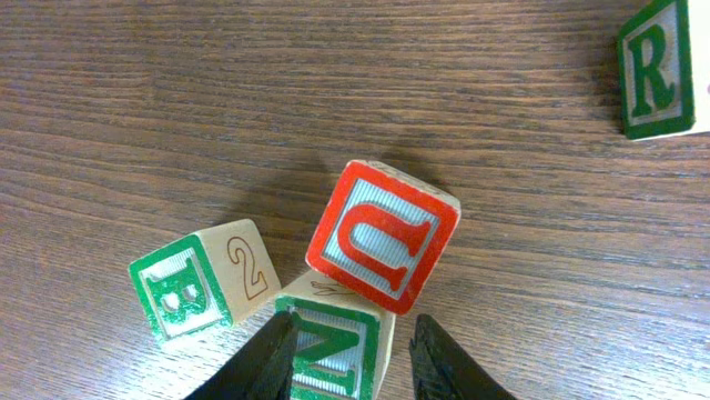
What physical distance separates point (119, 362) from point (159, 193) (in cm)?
7.8

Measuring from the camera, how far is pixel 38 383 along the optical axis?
0.17 metres

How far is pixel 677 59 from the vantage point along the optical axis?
0.07 meters

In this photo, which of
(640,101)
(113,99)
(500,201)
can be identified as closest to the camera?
(640,101)

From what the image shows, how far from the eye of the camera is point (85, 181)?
151mm

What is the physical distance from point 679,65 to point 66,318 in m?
0.23

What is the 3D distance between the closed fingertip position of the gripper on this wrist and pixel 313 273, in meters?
0.02

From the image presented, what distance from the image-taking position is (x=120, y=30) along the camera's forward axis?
141 mm

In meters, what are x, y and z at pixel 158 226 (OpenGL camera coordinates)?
(-0.077, -0.011, -0.143)

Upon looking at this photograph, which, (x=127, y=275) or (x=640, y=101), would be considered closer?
(x=640, y=101)

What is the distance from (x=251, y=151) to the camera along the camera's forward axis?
129mm

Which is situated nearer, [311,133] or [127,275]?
[311,133]

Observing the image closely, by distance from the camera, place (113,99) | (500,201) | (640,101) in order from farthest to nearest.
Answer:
(113,99)
(500,201)
(640,101)

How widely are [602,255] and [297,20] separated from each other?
11.9cm

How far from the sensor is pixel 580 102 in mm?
100

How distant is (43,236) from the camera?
161mm

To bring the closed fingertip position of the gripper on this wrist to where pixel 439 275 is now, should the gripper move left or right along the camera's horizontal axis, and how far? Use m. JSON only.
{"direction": "right", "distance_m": 0.028}

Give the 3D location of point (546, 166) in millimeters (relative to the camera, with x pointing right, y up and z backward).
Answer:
(56, 9, -104)

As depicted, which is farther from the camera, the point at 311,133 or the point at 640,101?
the point at 311,133

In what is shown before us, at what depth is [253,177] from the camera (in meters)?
0.13

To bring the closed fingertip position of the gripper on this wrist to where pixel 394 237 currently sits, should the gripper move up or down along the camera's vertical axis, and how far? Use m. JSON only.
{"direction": "up", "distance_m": 0.026}

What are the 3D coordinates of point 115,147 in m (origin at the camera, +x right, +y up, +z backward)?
(-0.096, 0.021, -0.146)

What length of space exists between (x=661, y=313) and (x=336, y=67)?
0.393 feet

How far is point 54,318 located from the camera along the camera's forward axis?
0.534 feet

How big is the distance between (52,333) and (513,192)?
20.4 cm

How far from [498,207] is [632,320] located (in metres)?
0.05

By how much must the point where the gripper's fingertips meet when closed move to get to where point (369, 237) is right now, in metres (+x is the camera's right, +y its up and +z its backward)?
(0.005, 0.026, 0.007)
